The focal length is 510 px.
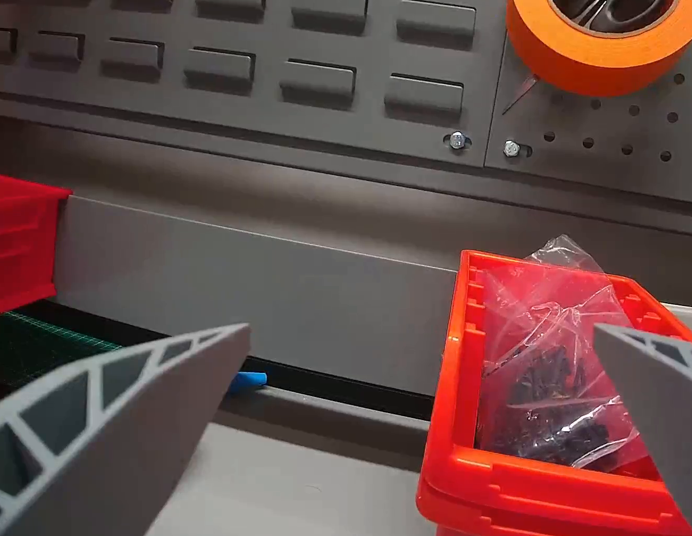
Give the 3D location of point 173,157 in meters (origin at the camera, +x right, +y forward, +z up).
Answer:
(-0.159, 0.470, 0.098)

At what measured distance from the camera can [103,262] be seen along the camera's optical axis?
369 millimetres

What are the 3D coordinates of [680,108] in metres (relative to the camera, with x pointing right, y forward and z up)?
(0.210, 0.279, 0.098)

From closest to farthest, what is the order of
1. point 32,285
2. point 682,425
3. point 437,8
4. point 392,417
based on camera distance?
point 682,425
point 437,8
point 32,285
point 392,417

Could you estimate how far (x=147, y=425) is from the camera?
0.085m

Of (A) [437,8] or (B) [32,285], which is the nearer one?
(A) [437,8]

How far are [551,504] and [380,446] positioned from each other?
0.834ft

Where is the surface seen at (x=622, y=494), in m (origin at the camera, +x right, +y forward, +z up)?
(0.085, 0.151, -0.074)

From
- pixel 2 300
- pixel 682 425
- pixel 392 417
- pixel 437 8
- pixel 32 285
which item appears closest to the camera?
pixel 682 425

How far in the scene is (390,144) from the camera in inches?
13.08

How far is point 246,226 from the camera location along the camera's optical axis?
1.548ft

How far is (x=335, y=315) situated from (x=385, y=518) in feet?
0.425

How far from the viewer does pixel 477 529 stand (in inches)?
6.52

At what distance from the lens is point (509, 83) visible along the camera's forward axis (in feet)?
1.000

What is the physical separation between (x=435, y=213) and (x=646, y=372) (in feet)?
1.069

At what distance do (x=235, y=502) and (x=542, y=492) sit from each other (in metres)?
0.224

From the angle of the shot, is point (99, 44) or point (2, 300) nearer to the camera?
point (2, 300)

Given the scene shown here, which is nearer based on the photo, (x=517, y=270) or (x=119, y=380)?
(x=119, y=380)

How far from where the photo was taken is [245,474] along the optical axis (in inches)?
13.86

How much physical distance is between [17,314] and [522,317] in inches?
19.80

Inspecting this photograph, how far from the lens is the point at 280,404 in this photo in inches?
17.55

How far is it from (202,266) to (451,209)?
189 mm

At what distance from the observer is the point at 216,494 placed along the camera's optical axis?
33.0 centimetres
